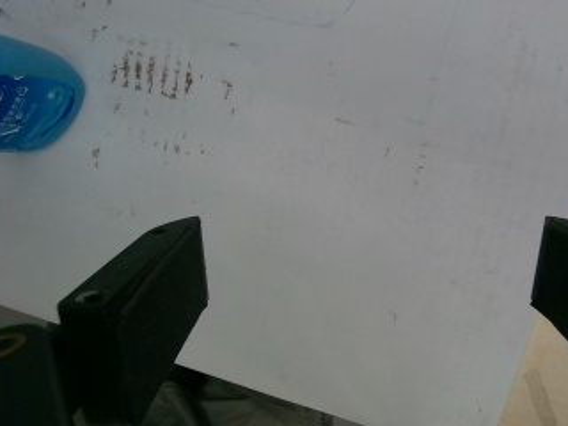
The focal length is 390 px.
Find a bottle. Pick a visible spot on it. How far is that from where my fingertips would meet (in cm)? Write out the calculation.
Where the fingertips would meet: at (363, 235), depth: about 11.2 cm
Bottle: at (22, 89), depth: about 27.1 cm
Forward = object depth - fingertip depth = 27.1 - 11.2 = 15.9 cm
Right of the fingertips: about -22.9 cm
Down from the fingertips: about -9.4 cm
Straight-line distance = sqrt(forward^2 + right^2 + down^2) = sqrt(15.9^2 + (-22.9)^2 + (-9.4)^2) = 29.4 cm
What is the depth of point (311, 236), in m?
0.31
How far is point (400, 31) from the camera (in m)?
0.28
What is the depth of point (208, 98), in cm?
30.9
